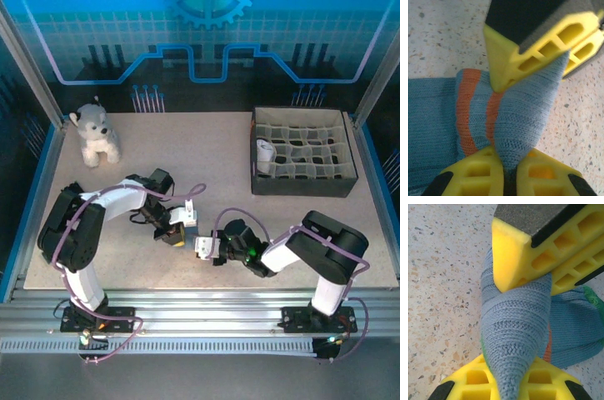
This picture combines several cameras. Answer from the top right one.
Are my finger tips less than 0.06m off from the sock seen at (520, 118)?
Yes.
